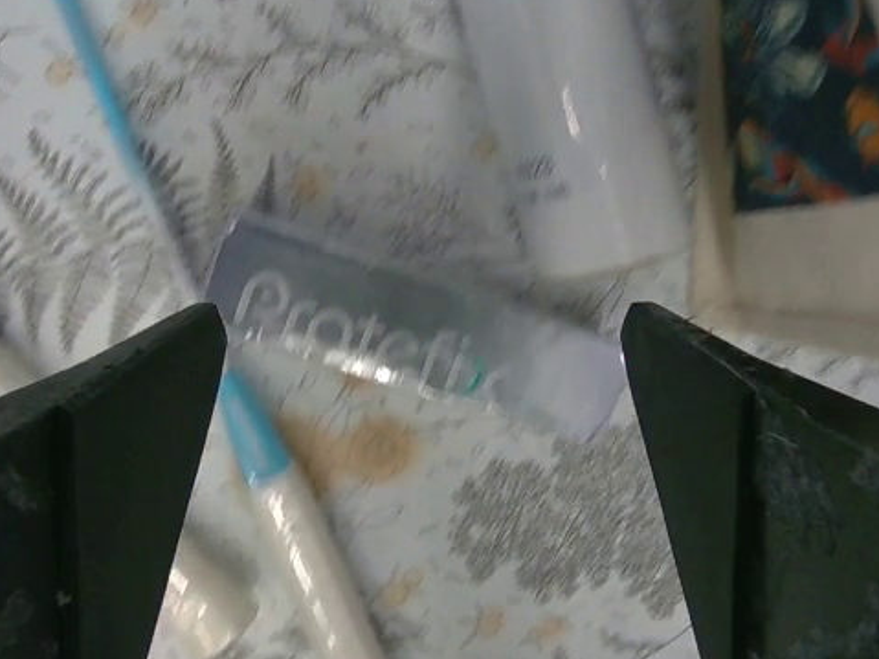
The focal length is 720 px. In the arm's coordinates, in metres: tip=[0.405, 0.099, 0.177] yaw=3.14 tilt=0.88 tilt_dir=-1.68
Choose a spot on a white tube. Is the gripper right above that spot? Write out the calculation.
White tube: pixel (538, 57)
Going straight down, the gripper lands at: (378, 285)
Error right in the image: about 0.057 m
Error up in the image: about 0.082 m
Image right, in the arm's axes = (cos(yaw), sin(yaw)) = (cos(3.14), sin(3.14)) = (-1.000, 0.002)
Image up, in the arm's axes = (-sin(yaw), cos(yaw)) = (-0.002, -1.000)
Move = error right * image right + error up * image up = 0.057 * (-1.000, 0.002) + 0.082 * (-0.002, -1.000) = (-0.057, -0.082) m
Target = tip + move = (0.405, 0.099) + (-0.057, -0.082) = (0.348, 0.017) m
Length of the move = sqrt((-0.057)^2 + (-0.082)^2) = 0.100 m
Lined up (within 0.02 m)? 0.100 >= 0.02, so no
